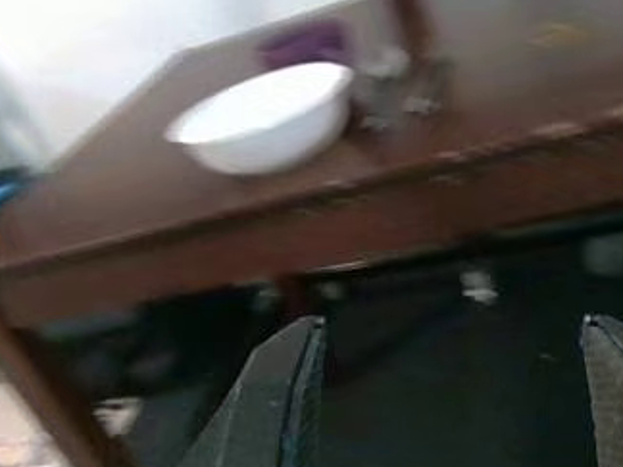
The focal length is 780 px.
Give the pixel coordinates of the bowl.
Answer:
(264,120)

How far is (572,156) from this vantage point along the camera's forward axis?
1.787 ft

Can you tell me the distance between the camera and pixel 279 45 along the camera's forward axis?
0.789m

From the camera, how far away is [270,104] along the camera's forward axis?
744 millimetres

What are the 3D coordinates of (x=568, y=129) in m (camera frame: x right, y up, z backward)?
(0.181, 0.073, -0.537)

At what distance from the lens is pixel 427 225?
23.72 inches

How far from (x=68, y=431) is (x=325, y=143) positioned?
0.419 metres

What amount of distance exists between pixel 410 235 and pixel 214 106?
0.243 metres

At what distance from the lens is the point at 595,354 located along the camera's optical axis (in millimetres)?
103

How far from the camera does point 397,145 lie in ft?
2.045

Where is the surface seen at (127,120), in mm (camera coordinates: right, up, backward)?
(-232, 144, -1012)

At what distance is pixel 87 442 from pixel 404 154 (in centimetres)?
47.8

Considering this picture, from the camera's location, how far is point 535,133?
0.546 metres

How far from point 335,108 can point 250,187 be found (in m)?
0.097

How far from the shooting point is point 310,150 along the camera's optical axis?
663 mm

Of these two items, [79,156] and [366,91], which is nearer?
[366,91]

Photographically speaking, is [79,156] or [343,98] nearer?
[343,98]
